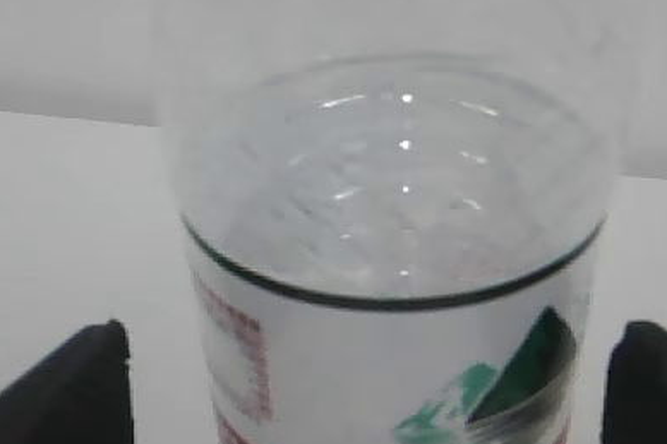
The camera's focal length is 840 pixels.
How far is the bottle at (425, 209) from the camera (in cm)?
32.3
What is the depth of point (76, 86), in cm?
40.1
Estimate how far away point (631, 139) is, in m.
0.357
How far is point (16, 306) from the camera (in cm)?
28.5
